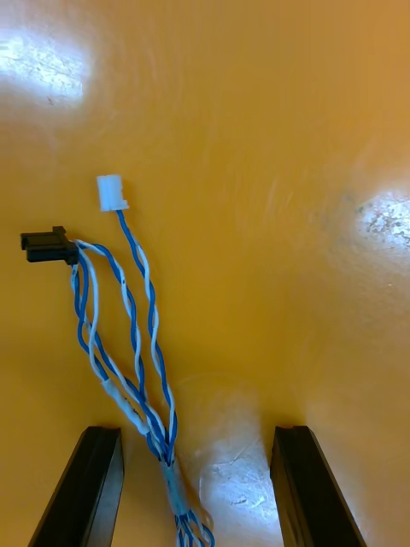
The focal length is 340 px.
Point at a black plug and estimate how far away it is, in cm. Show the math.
Location: (46, 244)
Opposite edges: (21, 245), (75, 245)
Apparent size = 75 - 21 = 54 px
Actual size ≈ 1.2 cm
Distance from the camera = focal length * actual size / apparent size = 340 * 1.2 / 54 = 7.6 cm
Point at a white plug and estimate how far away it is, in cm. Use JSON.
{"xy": [110, 192], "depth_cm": 8.0}
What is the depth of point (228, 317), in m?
0.093
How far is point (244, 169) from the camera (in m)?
0.084
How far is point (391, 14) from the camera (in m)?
0.076
